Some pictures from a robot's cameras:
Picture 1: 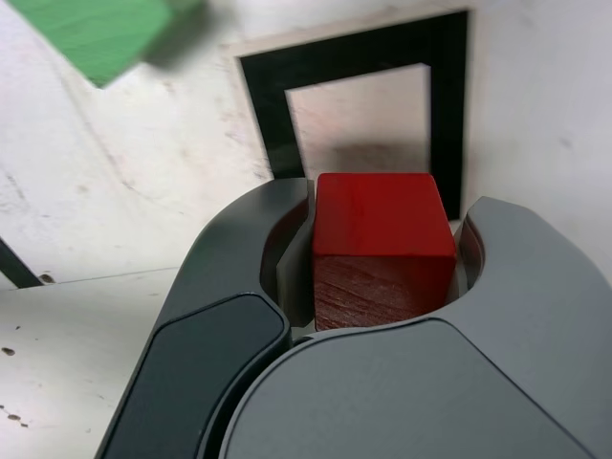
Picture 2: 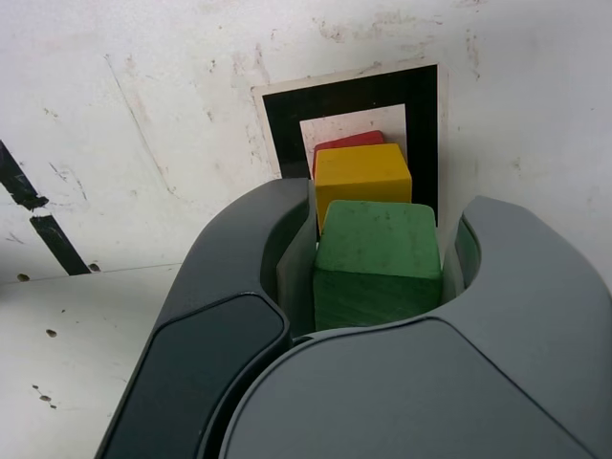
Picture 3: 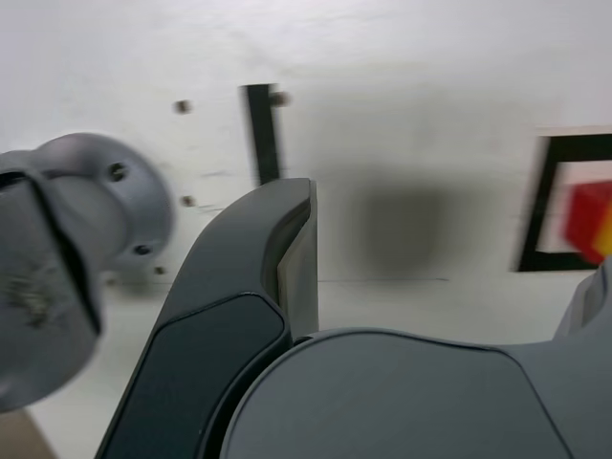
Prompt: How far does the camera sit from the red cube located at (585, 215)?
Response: 26.8 cm

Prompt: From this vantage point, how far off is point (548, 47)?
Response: 22.0 cm

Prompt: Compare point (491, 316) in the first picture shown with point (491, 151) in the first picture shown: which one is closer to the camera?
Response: point (491, 316) in the first picture shown

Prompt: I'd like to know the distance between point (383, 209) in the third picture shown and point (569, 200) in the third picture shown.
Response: 13.2 cm

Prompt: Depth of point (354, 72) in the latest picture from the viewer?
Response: 23.0 cm

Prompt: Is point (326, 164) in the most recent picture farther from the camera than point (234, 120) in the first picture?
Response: yep

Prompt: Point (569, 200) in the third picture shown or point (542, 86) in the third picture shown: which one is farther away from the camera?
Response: point (569, 200) in the third picture shown

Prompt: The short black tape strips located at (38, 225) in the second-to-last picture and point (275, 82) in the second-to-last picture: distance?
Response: 20.6 cm

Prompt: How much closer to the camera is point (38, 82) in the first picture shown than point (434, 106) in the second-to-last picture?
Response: 4.7 cm

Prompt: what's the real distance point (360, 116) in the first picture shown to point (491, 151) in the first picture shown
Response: 6.9 cm

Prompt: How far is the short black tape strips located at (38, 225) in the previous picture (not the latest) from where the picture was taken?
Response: 27.2 cm

